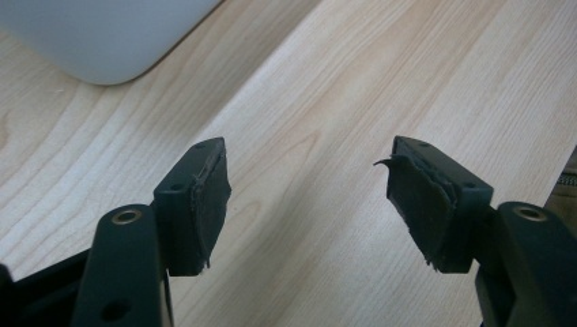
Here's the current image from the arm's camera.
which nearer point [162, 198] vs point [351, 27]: Point [162, 198].
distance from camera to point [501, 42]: 7.4 inches.
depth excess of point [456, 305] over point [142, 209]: 2.8 inches.
